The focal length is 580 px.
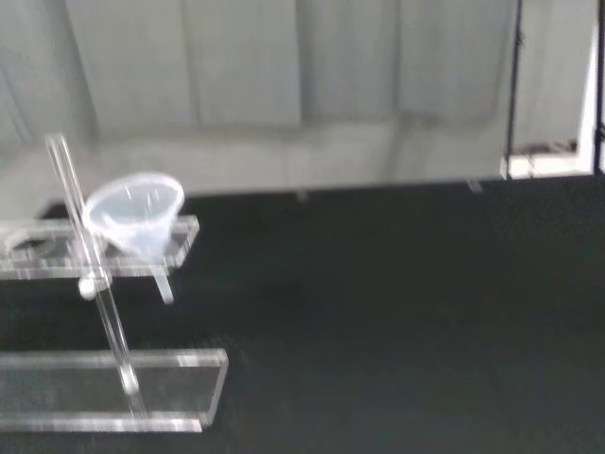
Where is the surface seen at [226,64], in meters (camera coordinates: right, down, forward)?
(-0.168, -0.350, 1.240)

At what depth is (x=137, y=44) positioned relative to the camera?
1.217 m

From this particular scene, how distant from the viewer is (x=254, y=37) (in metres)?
1.206

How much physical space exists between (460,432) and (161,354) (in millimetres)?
346

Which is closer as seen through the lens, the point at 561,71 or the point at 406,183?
the point at 406,183

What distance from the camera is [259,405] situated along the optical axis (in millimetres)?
603

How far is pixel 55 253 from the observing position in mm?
537

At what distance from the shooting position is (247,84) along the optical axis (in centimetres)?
126.9

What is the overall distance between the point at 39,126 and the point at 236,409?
1007 millimetres

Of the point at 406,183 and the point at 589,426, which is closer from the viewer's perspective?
the point at 589,426

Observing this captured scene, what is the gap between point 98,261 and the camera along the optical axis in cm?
52.5

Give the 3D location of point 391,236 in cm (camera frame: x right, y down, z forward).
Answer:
(13.2, 1.4, 87.4)

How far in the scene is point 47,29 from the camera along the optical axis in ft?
3.975

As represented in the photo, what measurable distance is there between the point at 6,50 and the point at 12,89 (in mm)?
87

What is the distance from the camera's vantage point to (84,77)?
4.142ft

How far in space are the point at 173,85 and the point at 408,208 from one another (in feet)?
2.057

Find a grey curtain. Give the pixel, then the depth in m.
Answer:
(283,66), 1.245 m

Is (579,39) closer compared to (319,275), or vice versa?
(319,275)
